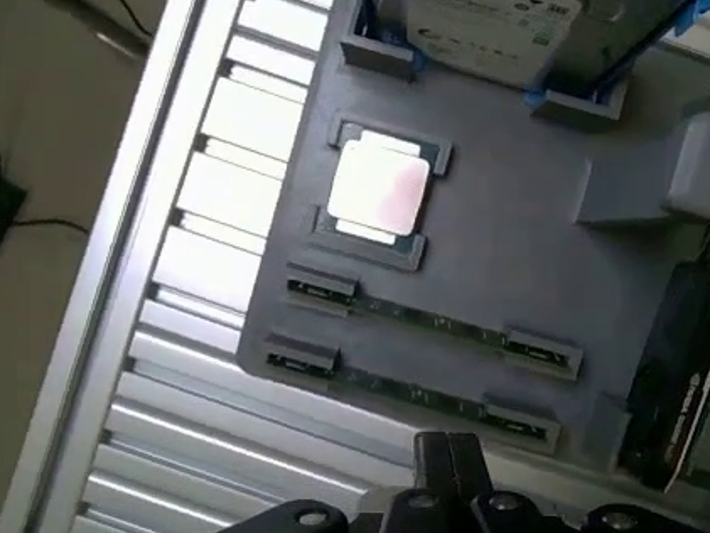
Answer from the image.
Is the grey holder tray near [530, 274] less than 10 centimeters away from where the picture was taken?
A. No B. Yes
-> A.
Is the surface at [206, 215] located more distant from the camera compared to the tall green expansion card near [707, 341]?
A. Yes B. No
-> A.
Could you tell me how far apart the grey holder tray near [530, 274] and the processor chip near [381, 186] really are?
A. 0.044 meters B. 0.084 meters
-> B.
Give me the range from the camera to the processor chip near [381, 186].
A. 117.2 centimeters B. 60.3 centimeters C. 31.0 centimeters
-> C.
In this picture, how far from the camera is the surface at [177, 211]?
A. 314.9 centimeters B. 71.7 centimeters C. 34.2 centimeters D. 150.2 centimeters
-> C.
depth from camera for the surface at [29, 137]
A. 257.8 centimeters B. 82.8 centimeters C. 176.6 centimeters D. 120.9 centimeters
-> D.
